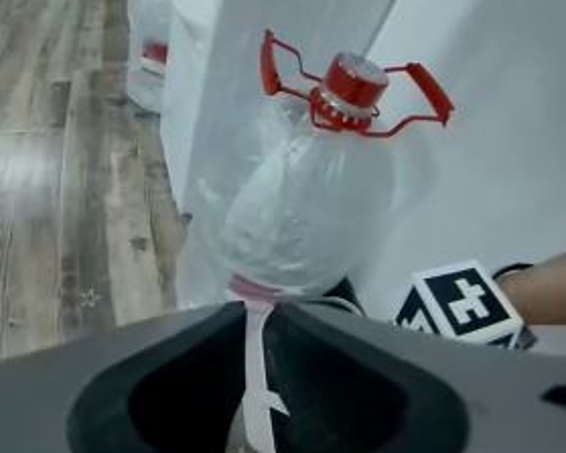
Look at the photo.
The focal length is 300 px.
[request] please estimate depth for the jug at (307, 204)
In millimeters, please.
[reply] About 304mm.
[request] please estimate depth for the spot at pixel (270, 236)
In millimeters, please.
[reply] About 312mm.
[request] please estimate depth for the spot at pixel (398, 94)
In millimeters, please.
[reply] About 445mm.
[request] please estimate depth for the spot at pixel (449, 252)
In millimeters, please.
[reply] About 438mm.
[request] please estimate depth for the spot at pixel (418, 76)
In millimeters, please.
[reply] About 317mm.
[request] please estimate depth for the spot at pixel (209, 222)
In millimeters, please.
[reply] About 343mm.
